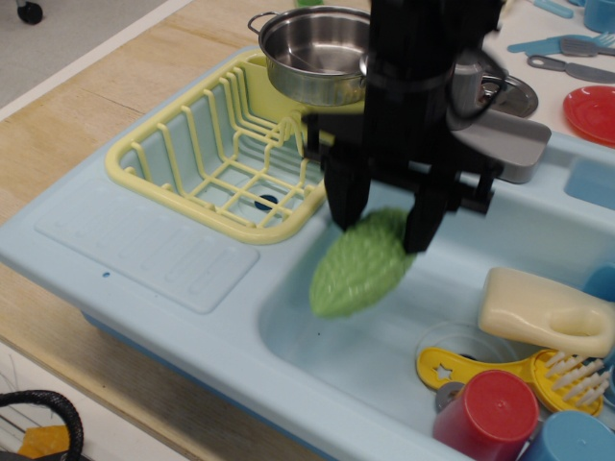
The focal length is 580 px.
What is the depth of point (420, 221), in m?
0.295
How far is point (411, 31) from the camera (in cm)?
22.9
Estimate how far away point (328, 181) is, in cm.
30.8
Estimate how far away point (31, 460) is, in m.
0.265
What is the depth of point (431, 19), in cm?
22.5
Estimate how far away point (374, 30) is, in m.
0.244
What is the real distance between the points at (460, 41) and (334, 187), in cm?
10.3
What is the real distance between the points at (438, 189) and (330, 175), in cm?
5.7
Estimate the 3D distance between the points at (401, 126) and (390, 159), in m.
0.019
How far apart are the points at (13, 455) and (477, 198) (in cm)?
24.7
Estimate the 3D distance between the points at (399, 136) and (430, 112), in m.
0.017
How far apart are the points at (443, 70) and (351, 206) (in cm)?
9.8
